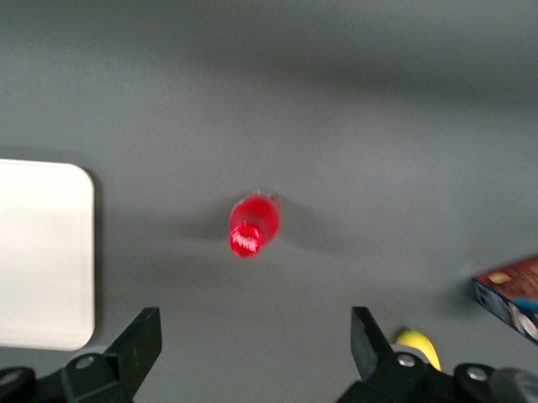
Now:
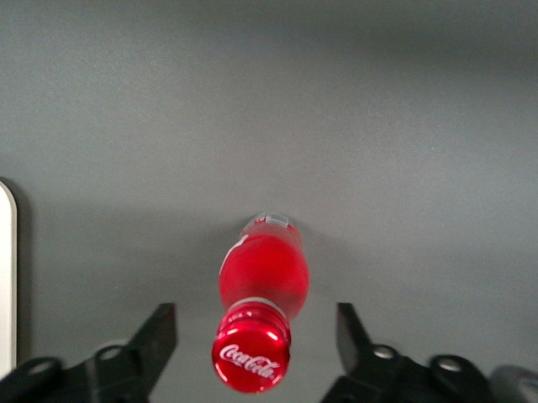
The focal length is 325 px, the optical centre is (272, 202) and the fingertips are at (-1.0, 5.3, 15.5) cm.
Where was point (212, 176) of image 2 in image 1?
[221, 165]
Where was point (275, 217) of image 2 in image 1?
[263, 191]
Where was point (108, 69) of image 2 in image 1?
[152, 93]
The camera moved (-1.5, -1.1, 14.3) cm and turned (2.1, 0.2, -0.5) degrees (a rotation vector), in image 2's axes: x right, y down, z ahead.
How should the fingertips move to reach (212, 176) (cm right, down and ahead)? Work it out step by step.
In image 1: (221, 165)
Lens distortion: small
Corrected for the turn = (221, 165) rotated by (-2.1, -0.2, 0.5) degrees = (220, 177)
Disparity in x = 220 − 212 = 8 px, too small to triangulate
Depth by eye ≈ 27.3 cm
Right of the camera = (x − centre x) × depth ÷ focal length = (212 − 272) × 27.3 ÷ 325 = -5.0 cm
Down from the camera = (y − centre y) × depth ÷ focal length = (176 − 202) × 27.3 ÷ 325 = -2.2 cm
Offset = (right, down, depth) − fingertips = (-5.0, -2.2, 27.3) − (-1.0, 5.3, 15.5) = (-4.0, -7.5, 11.8) cm
Would closing now pinch that exact spot? no
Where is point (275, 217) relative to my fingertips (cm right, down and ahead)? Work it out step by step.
In image 1: (263, 191)
Lens distortion: small
Corrected for the turn = (263, 191) rotated by (-2.1, -0.2, 0.5) degrees = (262, 203)
Disparity in y = 203 − 217 = -14 px
Pixels from centre = 203 − 202 = 1 px
Depth = (focal length × move down − pixels from centre × move ahead) ÷ disparity = (325 × (-1.1) − 1 × 14.3) ÷ (-14) = (-357.5 − 14.3) ÷ (-14) = -371.8 ÷ (-14) = 26.6 cm
Right of the camera = (x − centre x) × depth ÷ focal length = (275 − 272) × 26.6 ÷ 325 = 0.2 cm
Down from the camera = (y − centre y) × depth ÷ focal length = (217 − 202) × 26.6 ÷ 325 = 1.2 cm
Offset = (right, down, depth) − fingertips = (0.2, 1.2, 26.6) − (-1.0, 5.3, 15.5) = (1.2, -4.1, 11.1) cm
Would closing now pinch that exact spot? no
